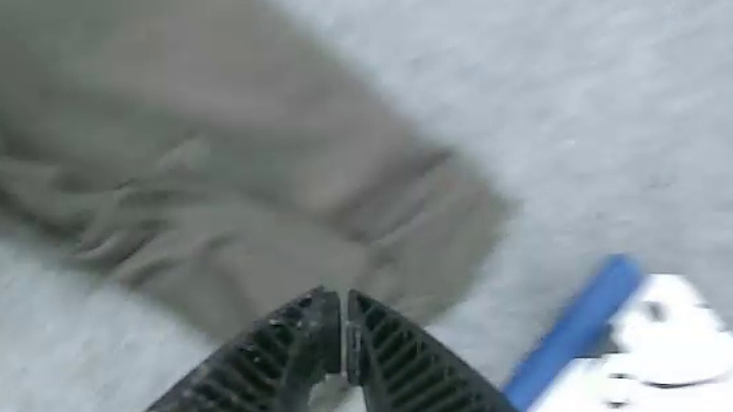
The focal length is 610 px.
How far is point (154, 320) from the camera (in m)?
0.267
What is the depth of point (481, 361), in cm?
29.9
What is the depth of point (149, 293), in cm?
26.5
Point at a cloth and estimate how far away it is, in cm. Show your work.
Position in the image: (148, 113)
Edge pixels: (95, 267), (273, 8)
Size in the image = sqrt((273 - 95)**2 + (267 - 8)**2) = 314 px
Real size ~ 13.6 cm
Depth = focal length * real size / size in the image = 610 * 13.6 / 314 = 26.4 cm
